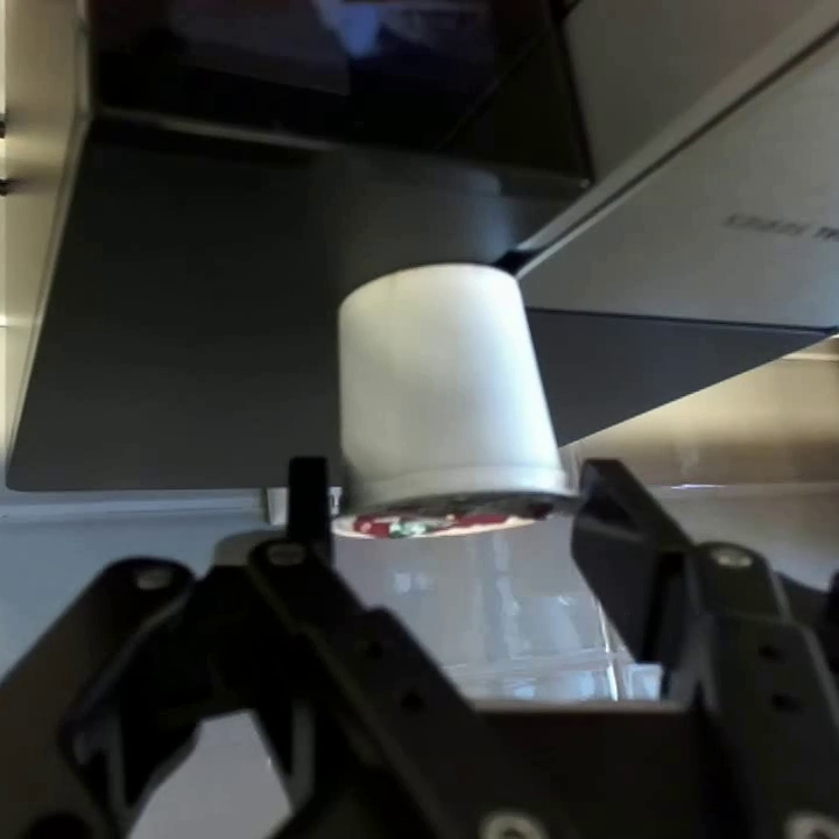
How wide is the pod from the gripper's point of view, in inches?
=> 1.5 inches
Where along the depth axis is the pod, counting from the camera, in inches?
=> 5.8 inches
